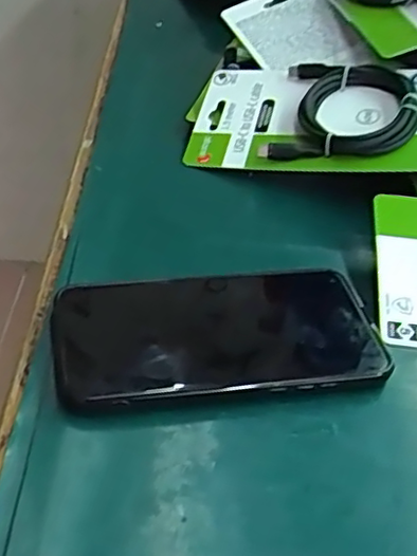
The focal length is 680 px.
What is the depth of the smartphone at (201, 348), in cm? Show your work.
Edge pixels: (52, 354), (374, 324)
Actual size parallel to the image plane ~ 16.2 cm
Size in the image = sqrt((374 - 52)**2 + (354 - 324)**2) = 323 px
Distance from the camera = focal length * actual size / size in the image = 680 * 16.2 / 323 = 34.1 cm
